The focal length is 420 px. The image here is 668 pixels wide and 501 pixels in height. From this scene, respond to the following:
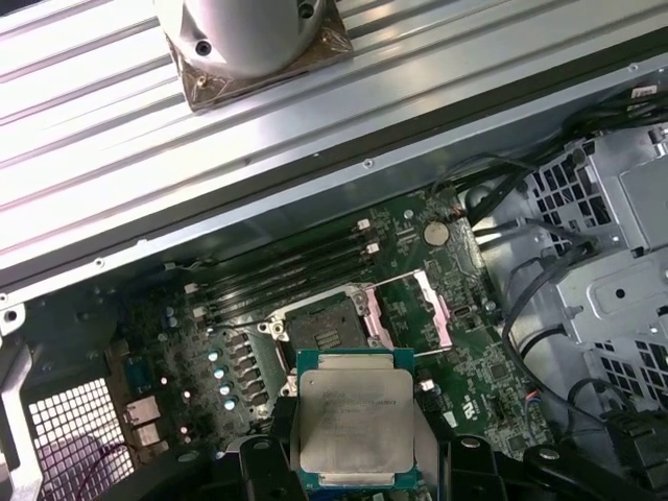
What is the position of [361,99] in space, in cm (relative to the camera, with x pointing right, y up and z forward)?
(2.7, 14.1, 37.5)

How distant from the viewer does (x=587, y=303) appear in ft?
0.846

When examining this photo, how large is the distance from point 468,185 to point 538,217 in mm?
66

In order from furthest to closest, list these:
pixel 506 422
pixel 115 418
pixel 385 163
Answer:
pixel 506 422 → pixel 115 418 → pixel 385 163

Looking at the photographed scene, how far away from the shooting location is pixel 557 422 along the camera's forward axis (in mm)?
341

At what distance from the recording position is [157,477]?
0.319ft

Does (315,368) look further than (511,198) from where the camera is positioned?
No

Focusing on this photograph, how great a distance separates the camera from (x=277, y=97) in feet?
1.244

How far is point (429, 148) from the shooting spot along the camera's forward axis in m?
0.200

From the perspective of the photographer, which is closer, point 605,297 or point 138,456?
point 605,297

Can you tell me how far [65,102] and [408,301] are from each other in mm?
360

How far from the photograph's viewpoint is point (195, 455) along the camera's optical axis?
106 mm

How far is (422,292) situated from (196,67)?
0.926 feet

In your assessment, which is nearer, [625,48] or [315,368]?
[315,368]

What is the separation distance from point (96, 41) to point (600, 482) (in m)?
0.479

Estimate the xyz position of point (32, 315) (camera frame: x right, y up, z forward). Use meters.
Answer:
(-0.156, -0.032, 0.214)

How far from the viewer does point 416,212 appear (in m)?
0.347

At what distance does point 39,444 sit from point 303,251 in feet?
0.695

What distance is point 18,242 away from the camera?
14.39 inches

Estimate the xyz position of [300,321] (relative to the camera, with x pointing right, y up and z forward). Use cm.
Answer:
(-2.6, -5.4, 33.8)

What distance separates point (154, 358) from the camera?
341 millimetres

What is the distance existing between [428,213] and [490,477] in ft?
0.877

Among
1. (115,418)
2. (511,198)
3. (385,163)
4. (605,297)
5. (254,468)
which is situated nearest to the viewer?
(254,468)
